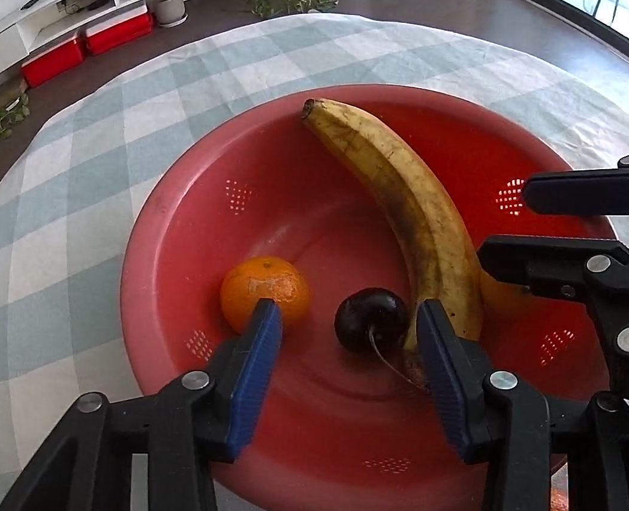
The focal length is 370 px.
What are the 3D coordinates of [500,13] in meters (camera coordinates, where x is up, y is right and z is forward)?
(1.256, 0.964, 1.462)

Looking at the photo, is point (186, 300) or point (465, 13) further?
point (465, 13)

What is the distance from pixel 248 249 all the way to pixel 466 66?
0.858ft

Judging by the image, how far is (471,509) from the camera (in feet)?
0.24

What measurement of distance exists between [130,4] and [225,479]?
195.2cm

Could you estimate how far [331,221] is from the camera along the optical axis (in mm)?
195

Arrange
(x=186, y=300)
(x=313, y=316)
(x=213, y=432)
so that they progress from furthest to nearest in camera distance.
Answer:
(x=313, y=316)
(x=186, y=300)
(x=213, y=432)

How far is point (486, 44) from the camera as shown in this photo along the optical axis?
0.31 metres

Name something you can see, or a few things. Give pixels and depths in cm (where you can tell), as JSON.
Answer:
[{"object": "long banana", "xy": [406, 190], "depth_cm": 16.3}, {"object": "red bowl", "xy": [168, 262], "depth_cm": 13.8}, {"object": "dark plum", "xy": [368, 319], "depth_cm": 14.5}, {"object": "small orange", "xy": [265, 292]}]

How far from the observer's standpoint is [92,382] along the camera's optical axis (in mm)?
158

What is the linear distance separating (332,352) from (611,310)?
0.11 meters

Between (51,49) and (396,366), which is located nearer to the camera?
(396,366)

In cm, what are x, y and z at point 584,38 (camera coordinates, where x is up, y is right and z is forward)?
(115.0, 146.1, 135.9)

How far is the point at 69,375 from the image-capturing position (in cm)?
15.9

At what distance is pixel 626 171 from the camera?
0.10m

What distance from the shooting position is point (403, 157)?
0.17 m

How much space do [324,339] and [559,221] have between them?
117 millimetres

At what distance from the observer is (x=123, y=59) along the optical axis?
4.384 ft
